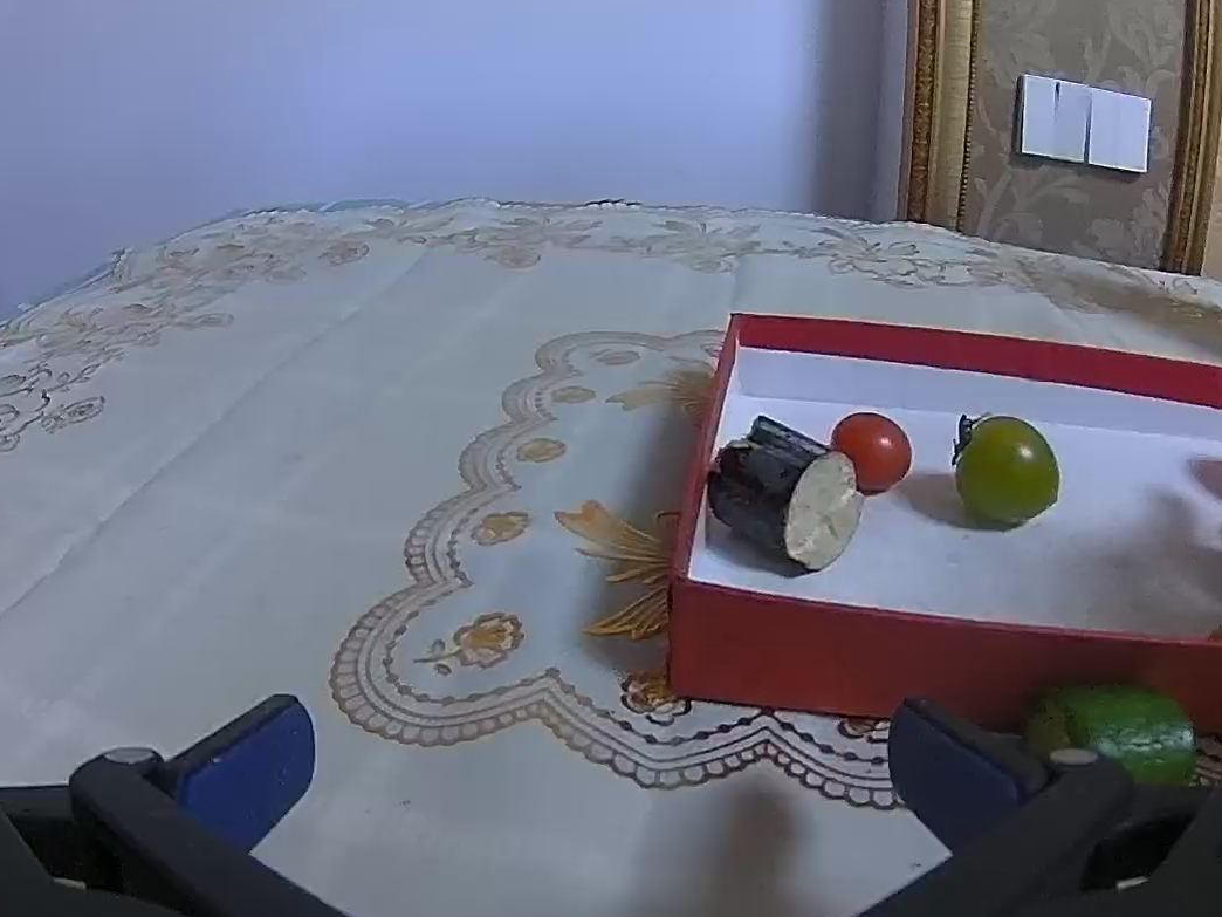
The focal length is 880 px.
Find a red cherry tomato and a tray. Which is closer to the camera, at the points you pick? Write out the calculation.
Red cherry tomato: pixel (890, 456), depth ≈ 27.5 cm
Tray: pixel (1117, 582), depth ≈ 23.7 cm
Compare the depths: 23.7 < 27.5
Closer: tray
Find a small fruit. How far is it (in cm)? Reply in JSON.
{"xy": [1007, 472], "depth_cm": 25.0}
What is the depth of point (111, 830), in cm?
7.7
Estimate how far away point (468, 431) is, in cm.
33.2
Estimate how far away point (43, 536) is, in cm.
26.5
